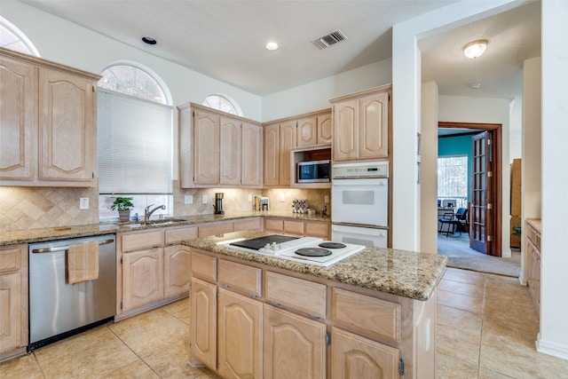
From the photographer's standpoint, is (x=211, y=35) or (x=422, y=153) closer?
(x=211, y=35)

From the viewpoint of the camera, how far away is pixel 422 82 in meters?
4.32

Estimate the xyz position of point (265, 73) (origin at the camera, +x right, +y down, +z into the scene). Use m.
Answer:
(-0.28, -1.81, 4.11)

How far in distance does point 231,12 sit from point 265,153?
230cm

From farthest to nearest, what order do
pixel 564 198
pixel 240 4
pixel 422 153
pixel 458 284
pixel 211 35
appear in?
pixel 422 153
pixel 458 284
pixel 211 35
pixel 240 4
pixel 564 198

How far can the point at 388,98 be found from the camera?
3.02 metres

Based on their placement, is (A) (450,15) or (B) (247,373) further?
(A) (450,15)

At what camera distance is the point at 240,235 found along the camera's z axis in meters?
2.15

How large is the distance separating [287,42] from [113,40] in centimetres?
209

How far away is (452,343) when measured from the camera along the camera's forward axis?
7.49 feet

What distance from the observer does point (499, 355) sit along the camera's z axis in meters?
2.12

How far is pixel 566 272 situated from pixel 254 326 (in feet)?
8.06

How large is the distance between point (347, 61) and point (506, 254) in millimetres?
4728

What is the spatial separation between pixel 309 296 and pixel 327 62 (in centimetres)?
341

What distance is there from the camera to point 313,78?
4328mm

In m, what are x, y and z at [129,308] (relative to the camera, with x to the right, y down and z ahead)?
(-1.59, 1.22, 2.71)

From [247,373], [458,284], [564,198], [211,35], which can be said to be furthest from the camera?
[458,284]

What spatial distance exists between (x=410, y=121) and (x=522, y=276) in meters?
2.86

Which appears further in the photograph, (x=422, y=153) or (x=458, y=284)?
(x=422, y=153)

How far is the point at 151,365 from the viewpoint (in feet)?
6.61

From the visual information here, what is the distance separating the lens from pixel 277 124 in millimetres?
4496

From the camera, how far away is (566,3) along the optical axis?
2057 millimetres

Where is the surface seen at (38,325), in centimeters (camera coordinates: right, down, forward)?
(-203, 112, 218)
